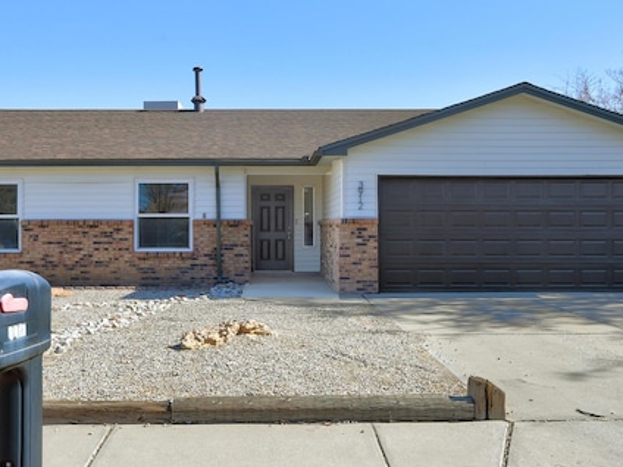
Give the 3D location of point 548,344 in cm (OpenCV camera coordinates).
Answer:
(264, 124, 701)

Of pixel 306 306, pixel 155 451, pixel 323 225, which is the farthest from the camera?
pixel 323 225

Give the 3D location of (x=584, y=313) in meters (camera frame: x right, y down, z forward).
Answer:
(4.05, 1.20, 9.41)

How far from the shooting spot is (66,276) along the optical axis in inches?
530

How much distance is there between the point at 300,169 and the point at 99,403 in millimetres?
10997

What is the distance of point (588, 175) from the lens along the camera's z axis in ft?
40.2

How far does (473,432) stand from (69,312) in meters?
7.26

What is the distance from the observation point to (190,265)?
13606 mm

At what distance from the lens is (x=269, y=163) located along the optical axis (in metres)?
13.6

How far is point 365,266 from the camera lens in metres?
12.0

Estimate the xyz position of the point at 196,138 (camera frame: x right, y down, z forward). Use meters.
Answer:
(-2.80, -2.29, 15.09)

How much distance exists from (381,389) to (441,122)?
8.12 meters

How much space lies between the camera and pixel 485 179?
40.2 feet

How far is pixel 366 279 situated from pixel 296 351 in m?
5.81

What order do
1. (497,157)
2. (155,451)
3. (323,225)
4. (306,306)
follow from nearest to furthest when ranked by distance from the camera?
(155,451)
(306,306)
(497,157)
(323,225)

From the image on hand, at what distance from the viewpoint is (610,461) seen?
368 centimetres

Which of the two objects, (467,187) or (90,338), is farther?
(467,187)

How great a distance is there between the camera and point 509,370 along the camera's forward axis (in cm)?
581

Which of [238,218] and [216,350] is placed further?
[238,218]

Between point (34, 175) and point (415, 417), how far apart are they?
11.6 metres

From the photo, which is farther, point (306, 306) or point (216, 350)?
point (306, 306)

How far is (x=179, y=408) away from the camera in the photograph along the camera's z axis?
416 centimetres

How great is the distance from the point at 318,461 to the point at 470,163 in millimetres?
9404
